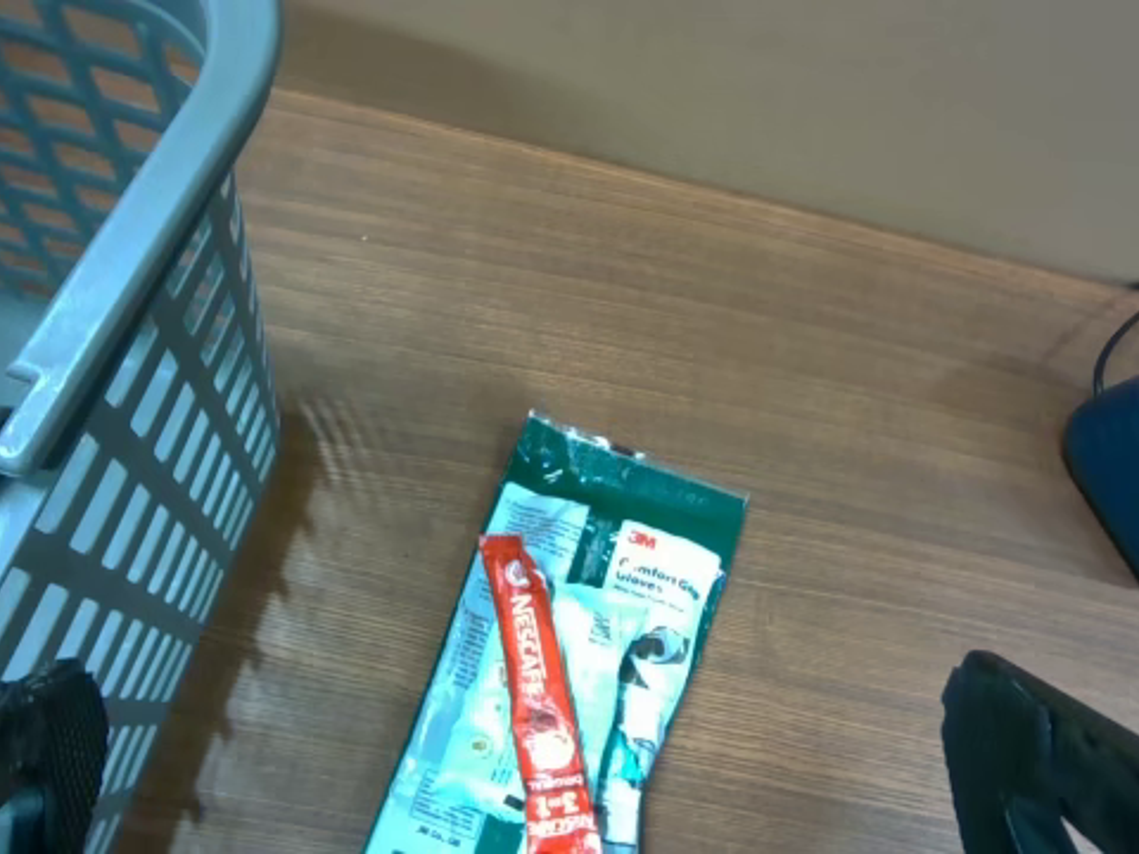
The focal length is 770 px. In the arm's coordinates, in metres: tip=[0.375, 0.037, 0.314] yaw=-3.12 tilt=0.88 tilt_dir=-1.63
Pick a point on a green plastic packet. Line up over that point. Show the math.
Green plastic packet: at (627, 530)
Where the gripper would land: (479, 751)
Error right in the image ≈ 0.080 m
Error up in the image ≈ 0.116 m
Image right, in the arm's axes = (cos(yaw), sin(yaw)) = (cos(-3.12), sin(-3.12)) = (-1.000, -0.022)
Image up, in the arm's axes = (-sin(yaw), cos(yaw)) = (0.022, -1.000)
Move = error right × image right + error up × image up = 0.080 × (-1.000, -0.022) + 0.116 × (0.022, -1.000) = (-0.077, -0.118) m
Target = tip + move = (0.375, 0.037) + (-0.077, -0.118) = (0.298, -0.081) m
Distance to move = √((-0.077)² + (-0.118)²) = 0.141 m
Lined up before moving (within 0.02 m)? 0.141 ≥ 0.02, so no
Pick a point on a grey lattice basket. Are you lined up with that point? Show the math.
Grey lattice basket: at (32, 402)
Where the gripper would land: (479, 751)
Error right in the image ≈ -0.096 m
Error up in the image ≈ 0.058 m
Image right, in the arm's axes = (cos(yaw), sin(yaw)) = (cos(-3.12), sin(-3.12)) = (-1.000, -0.022)
Image up, in the arm's axes = (-sin(yaw), cos(yaw)) = (0.022, -1.000)
Move = error right × image right + error up × image up = -0.096 × (-1.000, -0.022) + 0.058 × (0.022, -1.000) = (0.097, -0.056) m
Target = tip + move = (0.375, 0.037) + (0.097, -0.056) = (0.472, -0.019) m
Distance to move = √(0.097² + (-0.056)²) = 0.112 m
Lined up (within 0.02 m)? 0.112 ≥ 0.02, so no
